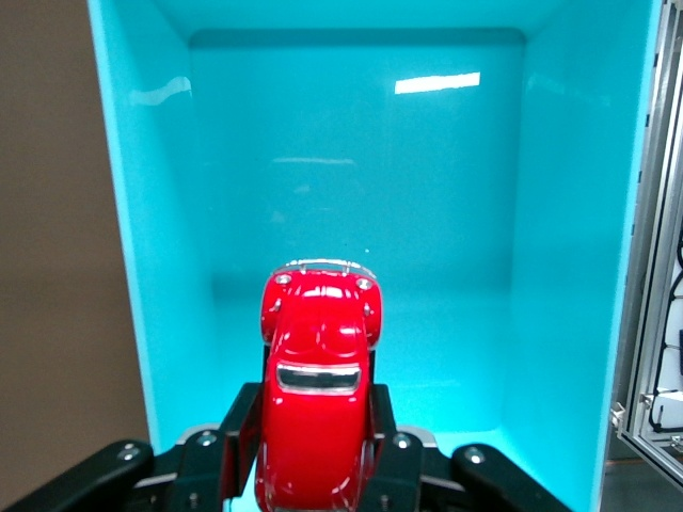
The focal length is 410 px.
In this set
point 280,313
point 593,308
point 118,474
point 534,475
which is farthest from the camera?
point 534,475

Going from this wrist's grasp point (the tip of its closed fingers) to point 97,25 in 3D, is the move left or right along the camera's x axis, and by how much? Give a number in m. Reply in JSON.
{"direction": "left", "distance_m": 0.080}

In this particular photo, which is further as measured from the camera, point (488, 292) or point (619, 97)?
point (488, 292)

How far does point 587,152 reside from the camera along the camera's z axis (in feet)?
0.650

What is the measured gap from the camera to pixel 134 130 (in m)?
0.172

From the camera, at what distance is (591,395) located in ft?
0.687

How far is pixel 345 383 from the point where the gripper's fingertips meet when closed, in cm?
3.6

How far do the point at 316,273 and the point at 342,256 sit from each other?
0.308 feet

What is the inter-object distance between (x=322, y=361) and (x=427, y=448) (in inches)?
1.65

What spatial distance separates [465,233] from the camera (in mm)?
263

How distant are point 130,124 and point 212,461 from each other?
0.136 meters

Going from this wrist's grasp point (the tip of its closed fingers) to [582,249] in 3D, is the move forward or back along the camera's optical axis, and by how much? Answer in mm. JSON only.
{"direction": "forward", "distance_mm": 44}

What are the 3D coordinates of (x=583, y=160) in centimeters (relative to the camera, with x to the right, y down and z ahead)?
(11.7, -4.8, 20.1)

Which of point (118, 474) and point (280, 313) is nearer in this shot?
point (118, 474)

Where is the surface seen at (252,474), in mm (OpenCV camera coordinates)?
(-34, 79, 150)

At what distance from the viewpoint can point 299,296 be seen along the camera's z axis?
15.1 cm

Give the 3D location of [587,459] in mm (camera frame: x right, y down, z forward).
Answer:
(128, 106, 215)

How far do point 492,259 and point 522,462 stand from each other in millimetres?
136

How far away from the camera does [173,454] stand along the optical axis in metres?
0.117

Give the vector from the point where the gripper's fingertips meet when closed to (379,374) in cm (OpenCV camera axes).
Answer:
(3.4, 1.8, 11.0)

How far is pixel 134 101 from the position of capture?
17.2 cm

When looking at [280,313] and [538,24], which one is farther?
[538,24]

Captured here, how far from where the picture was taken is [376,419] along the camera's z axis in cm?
13.0

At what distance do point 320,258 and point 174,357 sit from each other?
9.7 cm

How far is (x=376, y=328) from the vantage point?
0.521 feet

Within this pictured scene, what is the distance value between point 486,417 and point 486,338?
60mm

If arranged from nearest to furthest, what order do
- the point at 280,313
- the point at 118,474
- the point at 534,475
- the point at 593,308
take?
the point at 118,474 < the point at 280,313 < the point at 593,308 < the point at 534,475
